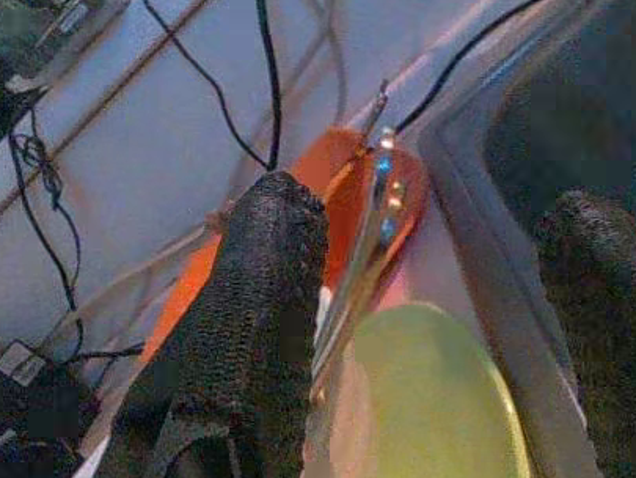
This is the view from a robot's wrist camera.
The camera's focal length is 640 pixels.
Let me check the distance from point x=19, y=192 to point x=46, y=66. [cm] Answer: Approximately 12.9 centimetres
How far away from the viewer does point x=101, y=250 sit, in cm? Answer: Approximately 58.4 centimetres
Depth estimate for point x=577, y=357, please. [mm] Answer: Approximately 89 millimetres
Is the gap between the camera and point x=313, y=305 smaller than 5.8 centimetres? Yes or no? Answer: No
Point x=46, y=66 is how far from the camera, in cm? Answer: Approximately 48.2 centimetres
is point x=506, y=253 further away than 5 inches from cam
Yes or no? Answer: Yes
